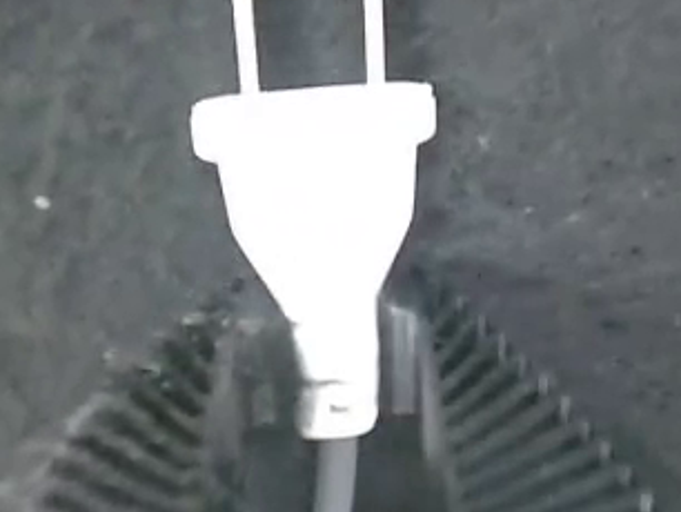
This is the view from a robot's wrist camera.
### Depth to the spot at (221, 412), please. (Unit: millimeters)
103 mm

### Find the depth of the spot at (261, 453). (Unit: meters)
0.121 m

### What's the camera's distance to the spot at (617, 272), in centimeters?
11.6 cm

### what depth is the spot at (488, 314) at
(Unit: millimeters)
118 mm

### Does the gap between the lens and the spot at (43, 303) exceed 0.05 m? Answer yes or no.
Yes

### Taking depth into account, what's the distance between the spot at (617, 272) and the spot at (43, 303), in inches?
2.6 in

